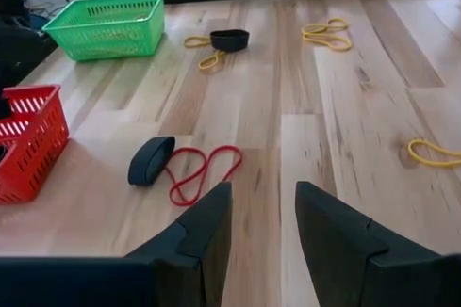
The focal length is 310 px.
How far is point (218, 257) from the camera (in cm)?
7.5
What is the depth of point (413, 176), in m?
0.246
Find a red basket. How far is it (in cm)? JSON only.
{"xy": [33, 132], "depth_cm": 25.9}
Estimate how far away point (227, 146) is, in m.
0.291
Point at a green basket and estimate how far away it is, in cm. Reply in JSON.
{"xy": [108, 27], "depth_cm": 40.4}
